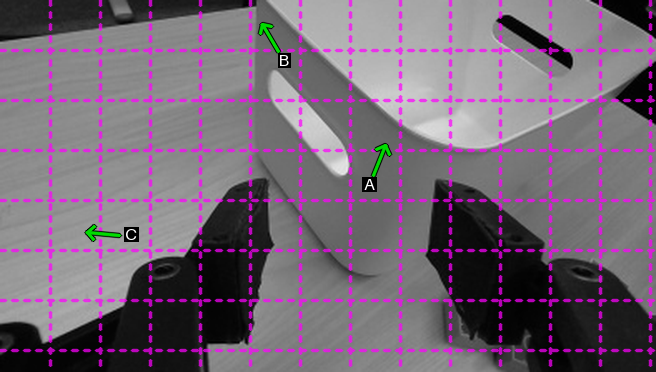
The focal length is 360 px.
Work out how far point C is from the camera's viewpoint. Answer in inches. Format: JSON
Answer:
{"value_in": 9.7}
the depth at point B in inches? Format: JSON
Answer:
{"value_in": 8.4}
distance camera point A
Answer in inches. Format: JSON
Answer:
{"value_in": 6.5}
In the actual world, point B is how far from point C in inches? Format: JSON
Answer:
{"value_in": 7.3}
